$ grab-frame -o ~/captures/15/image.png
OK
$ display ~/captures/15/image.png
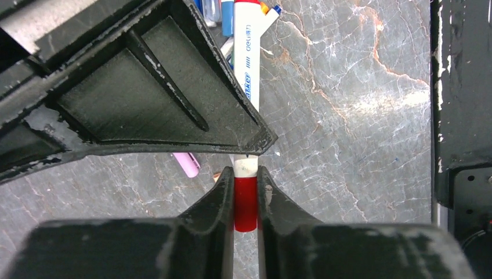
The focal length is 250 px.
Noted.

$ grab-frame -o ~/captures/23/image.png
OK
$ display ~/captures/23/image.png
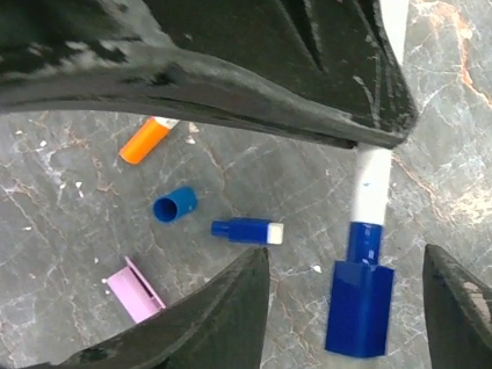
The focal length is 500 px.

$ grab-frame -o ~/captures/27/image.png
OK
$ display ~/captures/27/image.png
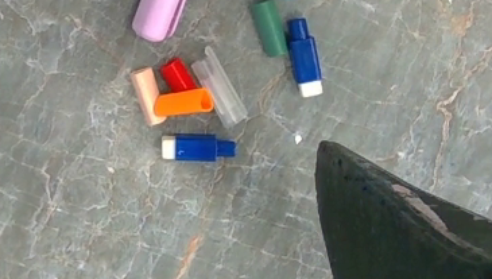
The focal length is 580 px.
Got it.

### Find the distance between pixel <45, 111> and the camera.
Roughly 12.4 inches.

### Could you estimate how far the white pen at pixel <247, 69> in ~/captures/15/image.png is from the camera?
That's 4.6 inches.

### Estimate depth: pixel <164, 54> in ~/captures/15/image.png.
Estimated at 3.9 inches.

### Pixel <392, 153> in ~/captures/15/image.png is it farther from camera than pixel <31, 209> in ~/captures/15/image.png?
No

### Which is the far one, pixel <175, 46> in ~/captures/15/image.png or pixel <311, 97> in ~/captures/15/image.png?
Pixel <311, 97> in ~/captures/15/image.png sits farther back.

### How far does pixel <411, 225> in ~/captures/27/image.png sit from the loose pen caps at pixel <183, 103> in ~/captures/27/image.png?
That's roughly 8.5 inches.

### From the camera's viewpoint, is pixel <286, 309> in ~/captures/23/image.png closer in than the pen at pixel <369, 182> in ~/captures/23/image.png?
No

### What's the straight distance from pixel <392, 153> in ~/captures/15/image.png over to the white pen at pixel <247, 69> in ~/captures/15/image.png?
Close to 8.8 inches.

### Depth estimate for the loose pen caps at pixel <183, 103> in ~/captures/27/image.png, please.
12.0 inches.

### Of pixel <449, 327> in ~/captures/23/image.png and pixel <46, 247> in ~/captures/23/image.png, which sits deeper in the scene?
Pixel <46, 247> in ~/captures/23/image.png is further.

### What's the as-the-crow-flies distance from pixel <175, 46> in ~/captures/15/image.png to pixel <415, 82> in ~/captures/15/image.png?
Looks like 9.5 inches.

